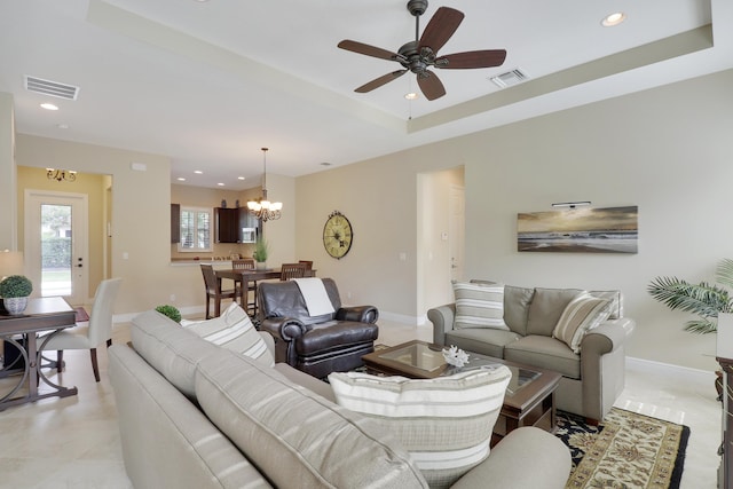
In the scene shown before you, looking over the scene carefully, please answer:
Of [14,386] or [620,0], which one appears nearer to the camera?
[620,0]

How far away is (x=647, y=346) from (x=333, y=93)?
4243mm

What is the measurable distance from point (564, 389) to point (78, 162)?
678 centimetres

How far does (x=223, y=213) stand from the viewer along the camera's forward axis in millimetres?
9359

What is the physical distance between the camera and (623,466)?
2.08 meters

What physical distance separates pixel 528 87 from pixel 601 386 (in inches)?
117

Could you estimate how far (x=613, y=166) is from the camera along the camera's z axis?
3.83 metres

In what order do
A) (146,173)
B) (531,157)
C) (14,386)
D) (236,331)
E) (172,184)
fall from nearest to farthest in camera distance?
(236,331) < (14,386) < (531,157) < (146,173) < (172,184)

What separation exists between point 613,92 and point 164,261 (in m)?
6.78

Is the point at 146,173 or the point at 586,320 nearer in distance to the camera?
the point at 586,320

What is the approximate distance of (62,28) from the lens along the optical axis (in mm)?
2578

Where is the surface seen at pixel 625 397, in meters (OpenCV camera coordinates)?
(2.16, 1.28, 3.01)

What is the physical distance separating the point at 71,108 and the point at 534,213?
5477 mm

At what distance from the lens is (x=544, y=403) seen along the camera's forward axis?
96.0 inches

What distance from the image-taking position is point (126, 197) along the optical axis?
5.79 meters

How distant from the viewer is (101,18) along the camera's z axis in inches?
101

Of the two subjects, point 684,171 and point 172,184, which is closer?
point 684,171

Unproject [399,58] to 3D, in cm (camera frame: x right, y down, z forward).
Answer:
(23, -129, 251)

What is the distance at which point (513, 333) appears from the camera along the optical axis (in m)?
3.34

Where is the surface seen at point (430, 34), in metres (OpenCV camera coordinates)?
(0.40, -1.33, 2.29)

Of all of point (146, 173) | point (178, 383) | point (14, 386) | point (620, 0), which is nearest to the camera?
point (178, 383)

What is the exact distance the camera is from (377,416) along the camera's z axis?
0.94 m

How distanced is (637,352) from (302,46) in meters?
4.41
